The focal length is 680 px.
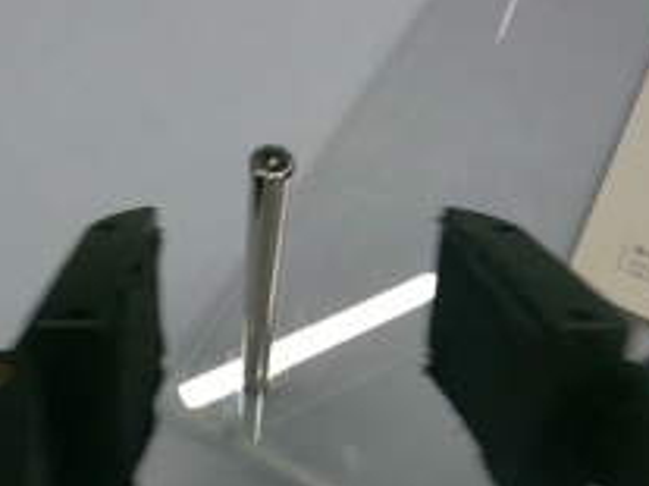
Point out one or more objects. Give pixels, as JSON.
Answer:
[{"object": "upright metal pin", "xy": [264, 280]}]

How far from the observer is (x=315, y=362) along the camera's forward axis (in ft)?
0.491

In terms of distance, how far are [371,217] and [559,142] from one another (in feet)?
0.198

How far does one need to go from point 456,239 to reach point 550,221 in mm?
88

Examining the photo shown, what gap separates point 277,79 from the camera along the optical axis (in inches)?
7.98

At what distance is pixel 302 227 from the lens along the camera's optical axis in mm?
171

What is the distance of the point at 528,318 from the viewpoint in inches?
3.25

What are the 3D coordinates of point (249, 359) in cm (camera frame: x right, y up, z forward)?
(-1.6, -2.4, 13.8)

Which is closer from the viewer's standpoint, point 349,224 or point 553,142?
point 349,224

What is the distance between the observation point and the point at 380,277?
0.164 m

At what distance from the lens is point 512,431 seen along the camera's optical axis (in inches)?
3.31

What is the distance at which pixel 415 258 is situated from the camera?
0.169 m

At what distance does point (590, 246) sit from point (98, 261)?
0.422 ft

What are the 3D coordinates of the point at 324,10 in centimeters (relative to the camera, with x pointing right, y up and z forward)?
(-0.1, 7.3, 22.3)

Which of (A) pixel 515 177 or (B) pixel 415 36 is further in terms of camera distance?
(B) pixel 415 36

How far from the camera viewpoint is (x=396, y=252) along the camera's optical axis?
16.9 centimetres

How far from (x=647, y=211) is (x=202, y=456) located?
128 millimetres

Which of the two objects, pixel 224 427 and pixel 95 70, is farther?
pixel 95 70
